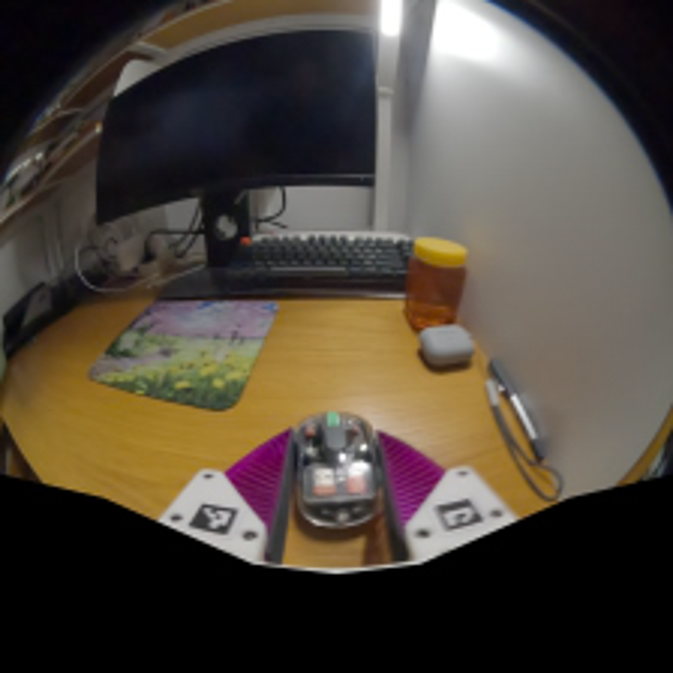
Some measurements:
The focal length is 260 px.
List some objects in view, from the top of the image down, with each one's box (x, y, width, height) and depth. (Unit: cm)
1. black keyboard: [162, 234, 253, 66], 40.8 cm
2. orange jar yellow lid: [415, 237, 54, 30], 29.3 cm
3. floral mouse pad: [90, 300, 186, 112], 29.5 cm
4. gray pen: [490, 361, 54, 102], 26.2 cm

